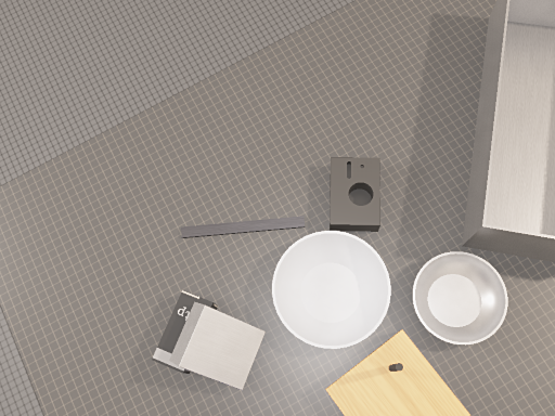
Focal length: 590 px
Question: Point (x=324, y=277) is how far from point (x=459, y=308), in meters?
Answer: 0.157

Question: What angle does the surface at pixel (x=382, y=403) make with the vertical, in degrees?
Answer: 90

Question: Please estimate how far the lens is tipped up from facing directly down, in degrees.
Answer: 17

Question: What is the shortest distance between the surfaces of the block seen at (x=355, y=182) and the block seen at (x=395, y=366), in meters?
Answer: 0.120

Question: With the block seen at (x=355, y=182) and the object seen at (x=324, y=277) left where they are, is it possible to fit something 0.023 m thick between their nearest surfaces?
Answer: No.

